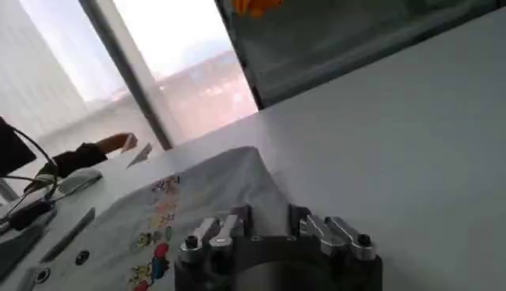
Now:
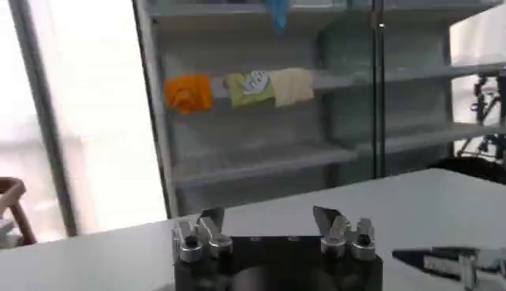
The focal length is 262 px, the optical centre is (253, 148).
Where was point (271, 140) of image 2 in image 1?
[347, 31]
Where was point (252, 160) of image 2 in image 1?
[335, 54]
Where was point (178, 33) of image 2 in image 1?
out of view
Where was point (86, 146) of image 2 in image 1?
[167, 92]
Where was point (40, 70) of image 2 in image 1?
[107, 30]
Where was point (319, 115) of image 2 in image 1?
out of view
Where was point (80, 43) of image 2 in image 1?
out of view
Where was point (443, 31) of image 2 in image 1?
out of view
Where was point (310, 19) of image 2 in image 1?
out of view
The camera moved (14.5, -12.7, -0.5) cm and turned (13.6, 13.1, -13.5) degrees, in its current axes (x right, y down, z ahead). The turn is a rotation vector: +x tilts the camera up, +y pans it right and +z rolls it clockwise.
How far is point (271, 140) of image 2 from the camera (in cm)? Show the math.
Same point in image 1: (347, 31)
Lens distortion: small
Without the rotation = (347, 31) rotated by (-13.6, -13.1, 13.5) degrees = (295, 119)
Disparity in x = 295 - 271 = 24 px
Pixels from centre = 295 - 253 = 42 px
Depth = (focal length × move right - pixels from centre × move ahead) / disparity = (262 × 14.5 - 42 × (-0.5)) / 24 = (3799 - (-21)) / 24 = 3820 / 24 = 159.2 cm
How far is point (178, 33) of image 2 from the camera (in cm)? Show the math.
Same point in image 1: out of view, so can't triangulate
Depth by eye ≈ 130.3 cm
